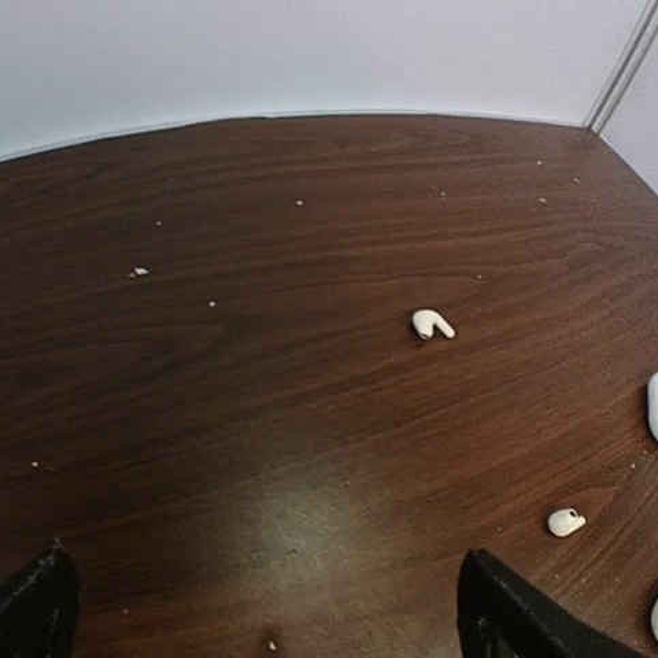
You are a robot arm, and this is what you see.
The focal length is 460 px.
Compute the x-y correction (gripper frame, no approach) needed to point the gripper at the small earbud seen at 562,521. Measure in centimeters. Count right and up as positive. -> [18, -10]
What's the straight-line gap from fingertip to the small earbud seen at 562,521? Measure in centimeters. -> 23
